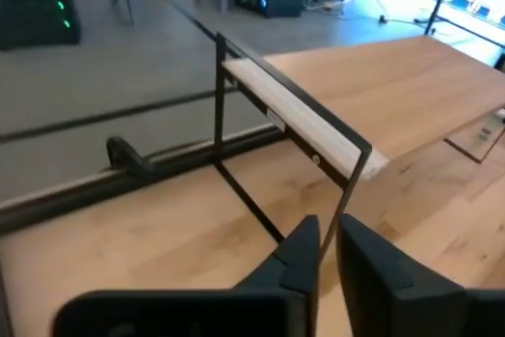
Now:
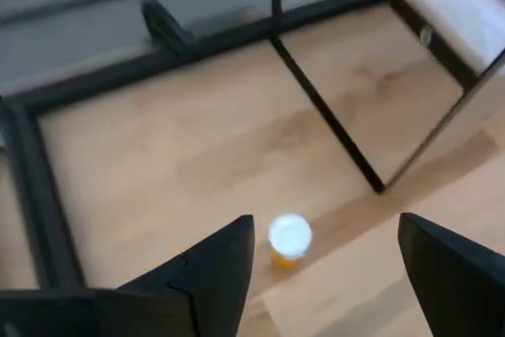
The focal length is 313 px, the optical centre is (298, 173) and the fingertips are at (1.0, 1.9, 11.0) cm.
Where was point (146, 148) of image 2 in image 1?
[103, 256]
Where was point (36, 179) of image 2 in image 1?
out of view
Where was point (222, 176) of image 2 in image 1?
[174, 274]
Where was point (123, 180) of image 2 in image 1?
[78, 286]
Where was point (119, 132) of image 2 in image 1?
[78, 244]
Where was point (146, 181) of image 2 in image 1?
[100, 285]
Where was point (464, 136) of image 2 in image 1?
[371, 226]
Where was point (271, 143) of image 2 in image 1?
[216, 244]
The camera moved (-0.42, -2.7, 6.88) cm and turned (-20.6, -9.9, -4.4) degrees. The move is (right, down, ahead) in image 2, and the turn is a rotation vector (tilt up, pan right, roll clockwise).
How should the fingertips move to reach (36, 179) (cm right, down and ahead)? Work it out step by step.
Match in image 1: out of view, so can't triangulate
Depth by eye ≈ 24.0 cm
Right of the camera ≈ -20.4 cm
Down from the camera ≈ 0.4 cm
Offset = (right, down, depth) − fingertips = (-20.4, 0.4, 24.0) − (1.0, 1.9, 11.0) = (-21.4, -1.5, 13.0) cm
Is that point where the fingertips would close? no
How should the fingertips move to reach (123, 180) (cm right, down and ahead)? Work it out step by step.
Match in image 1: (78, 286)
Lens distortion: small
With the camera's turn undone = (78, 286) rotated by (20.6, 9.9, 4.4) degrees = (156, 151)
Disparity in x = 156 − 123 = 33 px
Pixels from centre = 156 − 298 = -142 px
Depth = (focal length × move right − pixels from centre × move ahead) / disparity = (313 × (-0.42) − (-142) × 6.88) / 33 = (-131.46 − (-976.96)) / 33 = 845.5 / 33 = 25.6 cm
Right of the camera = (x − centre x) × depth / focal length = (123 − 298) × 25.6 / 313 = -14.3 cm
Down from the camera = (y − centre y) × depth / focal length = (180 − 173) × 25.6 / 313 = 0.6 cm
Offset = (right, down, depth) − fingertips = (-14.3, 0.6, 25.6) − (1.0, 1.9, 11.0) = (-15.3, -1.3, 14.6) cm
Is that point where the fingertips would close? no
